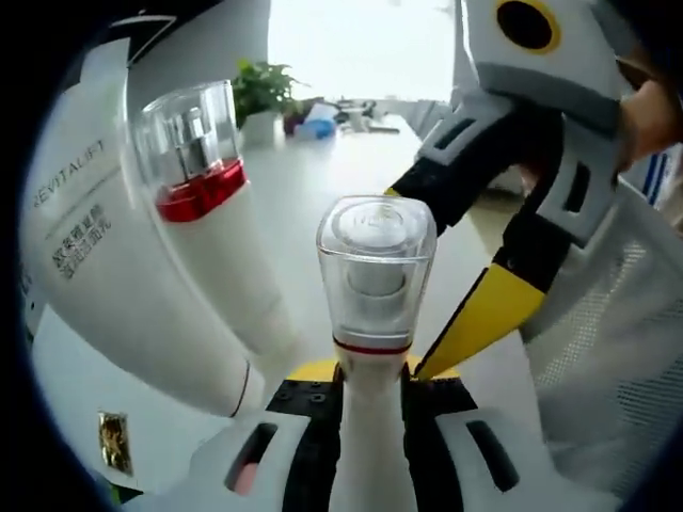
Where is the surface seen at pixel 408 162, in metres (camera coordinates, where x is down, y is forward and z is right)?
(-0.222, 0.463, 0.101)

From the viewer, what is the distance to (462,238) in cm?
25.2

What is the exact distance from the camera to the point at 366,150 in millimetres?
539

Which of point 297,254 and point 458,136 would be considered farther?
point 297,254

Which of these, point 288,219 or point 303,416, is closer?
point 303,416

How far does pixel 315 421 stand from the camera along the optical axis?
6.2 centimetres

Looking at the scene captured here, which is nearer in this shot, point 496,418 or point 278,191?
point 496,418

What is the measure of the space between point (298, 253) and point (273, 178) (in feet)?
0.839

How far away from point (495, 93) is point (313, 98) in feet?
3.205

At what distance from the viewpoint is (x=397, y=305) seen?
2.53 inches

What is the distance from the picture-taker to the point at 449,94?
59.00 inches

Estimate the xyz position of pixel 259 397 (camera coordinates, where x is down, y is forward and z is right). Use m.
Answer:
(0.088, 0.118, -0.067)

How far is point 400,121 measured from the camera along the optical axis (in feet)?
3.529

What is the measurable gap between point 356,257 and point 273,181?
0.405 meters

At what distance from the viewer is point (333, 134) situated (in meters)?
0.715

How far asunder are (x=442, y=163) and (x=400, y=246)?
5.2 cm

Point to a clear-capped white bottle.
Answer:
(375, 321)

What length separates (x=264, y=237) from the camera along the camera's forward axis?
255 mm
